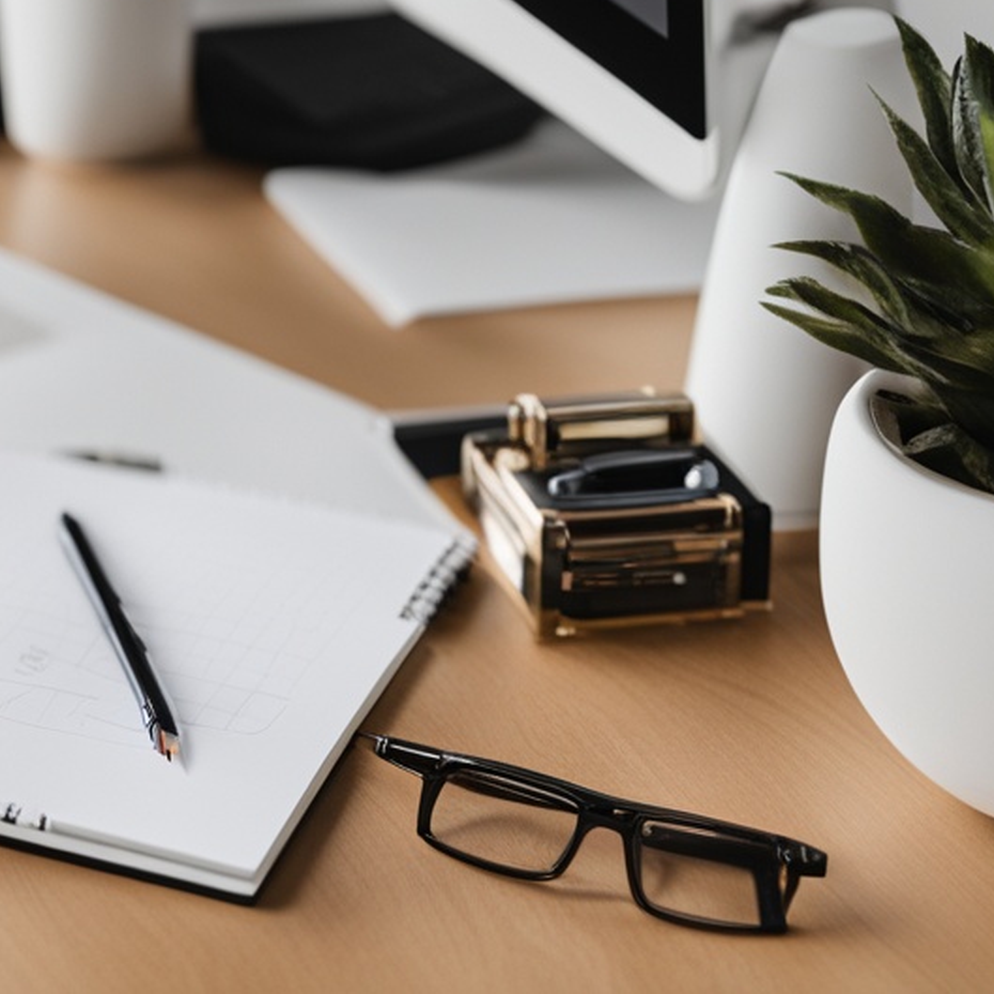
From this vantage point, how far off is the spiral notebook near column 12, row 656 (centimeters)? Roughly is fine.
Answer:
86 centimeters.
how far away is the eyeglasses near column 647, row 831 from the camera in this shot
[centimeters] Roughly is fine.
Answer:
79 centimeters.
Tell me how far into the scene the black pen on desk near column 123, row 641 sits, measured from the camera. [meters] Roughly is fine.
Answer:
0.86 meters.
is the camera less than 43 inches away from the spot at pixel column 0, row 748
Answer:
Yes.
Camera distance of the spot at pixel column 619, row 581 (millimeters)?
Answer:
895 millimeters.
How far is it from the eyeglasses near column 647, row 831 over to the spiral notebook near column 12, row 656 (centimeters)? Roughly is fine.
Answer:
19 centimeters.
